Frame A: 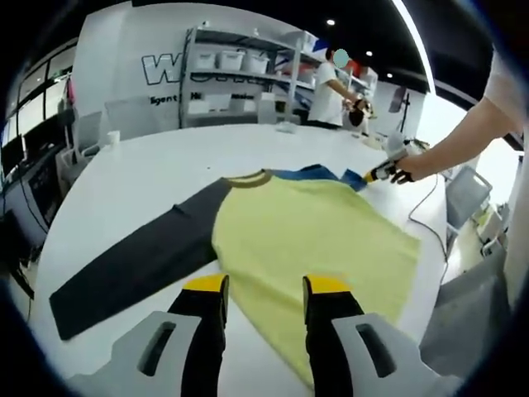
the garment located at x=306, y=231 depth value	29 centimetres.
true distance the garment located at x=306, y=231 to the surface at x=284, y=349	20 centimetres.
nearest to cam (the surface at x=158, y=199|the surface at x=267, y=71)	The surface at x=158, y=199.
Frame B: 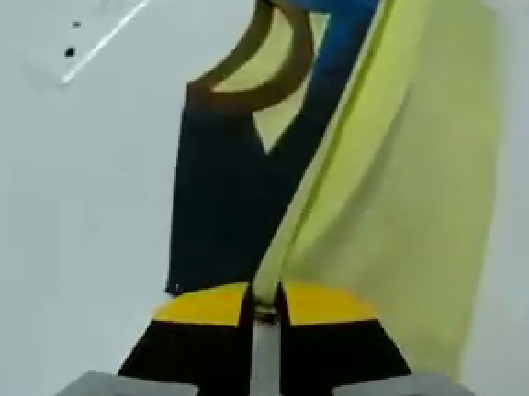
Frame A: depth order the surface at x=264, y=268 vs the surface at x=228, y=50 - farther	The surface at x=228, y=50.
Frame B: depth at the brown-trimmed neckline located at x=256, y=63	29 centimetres.
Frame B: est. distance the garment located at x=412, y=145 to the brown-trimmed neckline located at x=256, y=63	13 centimetres.
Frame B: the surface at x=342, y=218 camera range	24 centimetres.
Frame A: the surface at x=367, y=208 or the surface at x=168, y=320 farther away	The surface at x=367, y=208.
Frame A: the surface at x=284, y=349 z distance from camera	13 centimetres.
